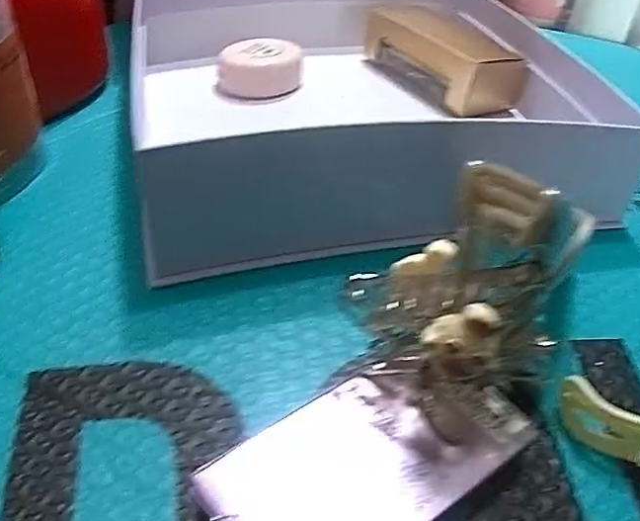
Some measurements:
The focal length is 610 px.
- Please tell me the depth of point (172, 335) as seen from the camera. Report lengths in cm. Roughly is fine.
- 21cm
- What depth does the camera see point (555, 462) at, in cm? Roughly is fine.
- 17cm
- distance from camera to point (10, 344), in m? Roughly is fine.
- 0.20m
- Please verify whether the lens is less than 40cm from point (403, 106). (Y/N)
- Y
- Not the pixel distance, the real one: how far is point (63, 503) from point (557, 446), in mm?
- 156mm
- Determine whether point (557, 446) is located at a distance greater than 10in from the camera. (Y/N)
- N
